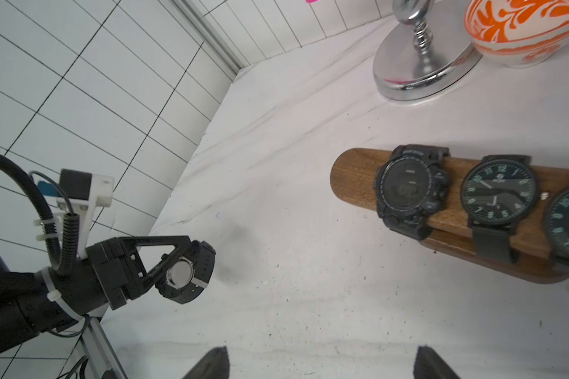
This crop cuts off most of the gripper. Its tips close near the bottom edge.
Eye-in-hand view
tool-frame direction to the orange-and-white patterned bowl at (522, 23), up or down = up
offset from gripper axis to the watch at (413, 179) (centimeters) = 7 right, 3 up
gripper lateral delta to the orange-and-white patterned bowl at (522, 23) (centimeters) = 22 right
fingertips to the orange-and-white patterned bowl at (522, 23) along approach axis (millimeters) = 279
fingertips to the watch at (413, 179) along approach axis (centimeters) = 12
